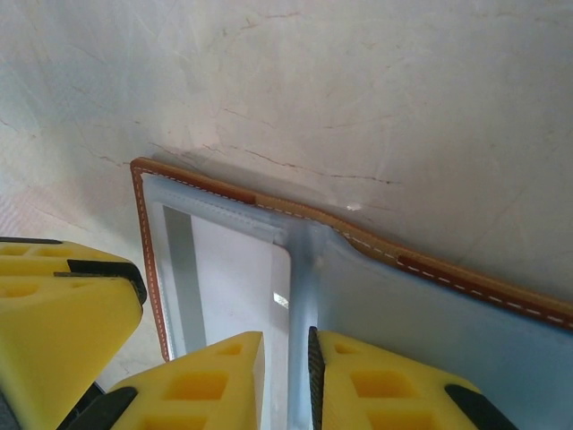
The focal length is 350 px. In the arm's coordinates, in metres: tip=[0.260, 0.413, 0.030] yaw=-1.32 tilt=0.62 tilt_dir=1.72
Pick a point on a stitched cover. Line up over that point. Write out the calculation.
Stitched cover: pixel (430, 270)
Spot straight below the gripper: (296, 339)
Offset right in the picture ≈ 0.029 m
Offset up in the picture ≈ 0.029 m
Picture right, in the arm's axes = (cos(yaw), sin(yaw)) = (cos(-1.32), sin(-1.32)) = (0.248, -0.969)
Picture up, in the arm's axes = (-sin(yaw), cos(yaw)) = (0.969, 0.248)
Move = offset right × picture right + offset up × picture up = 0.029 × (0.248, -0.969) + 0.029 × (0.969, 0.248) = (0.035, -0.021) m
Target = tip + move = (0.260, 0.413) + (0.035, -0.021) = (0.295, 0.392) m
Length of the move = √(0.035² + (-0.021)²) = 0.041 m
Lined up to begin with (within 0.02 m)? 0.041 ≥ 0.02, so no
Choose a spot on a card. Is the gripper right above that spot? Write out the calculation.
Card: pixel (233, 270)
Spot straight below the gripper: (296, 339)
Offset right in the picture ≈ -0.022 m
Offset up in the picture ≈ 0.014 m
Picture right, in the arm's axes = (cos(yaw), sin(yaw)) = (cos(-1.32), sin(-1.32)) = (0.248, -0.969)
Picture up, in the arm's axes = (-sin(yaw), cos(yaw)) = (0.969, 0.248)
Move = offset right × picture right + offset up × picture up = -0.022 × (0.248, -0.969) + 0.014 × (0.969, 0.248) = (0.008, 0.025) m
Target = tip + move = (0.260, 0.413) + (0.008, 0.025) = (0.268, 0.438) m
Length of the move = √(0.008² + 0.025²) = 0.026 m
Lined up (within 0.02 m)? 0.026 ≥ 0.02, so no
